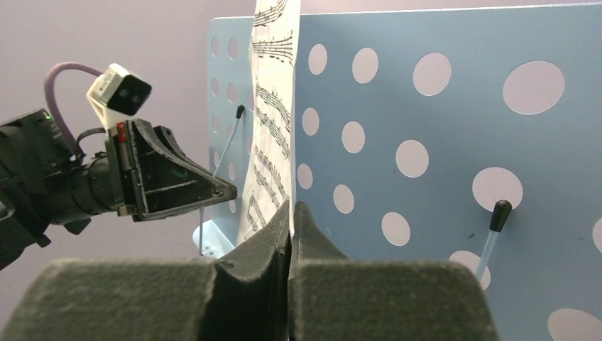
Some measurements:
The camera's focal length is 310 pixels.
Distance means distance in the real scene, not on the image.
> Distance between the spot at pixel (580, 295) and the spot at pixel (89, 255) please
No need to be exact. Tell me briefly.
Estimated: 83 cm.
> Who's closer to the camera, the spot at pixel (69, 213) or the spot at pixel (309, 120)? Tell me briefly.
the spot at pixel (309, 120)
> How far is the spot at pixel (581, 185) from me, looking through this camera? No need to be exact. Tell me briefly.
Looks like 11 cm.
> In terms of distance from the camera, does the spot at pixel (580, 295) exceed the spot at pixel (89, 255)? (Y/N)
N.
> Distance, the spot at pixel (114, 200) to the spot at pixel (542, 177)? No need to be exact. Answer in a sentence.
I get 35 cm.
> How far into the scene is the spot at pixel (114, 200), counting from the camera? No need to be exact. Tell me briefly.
Roughly 31 cm.
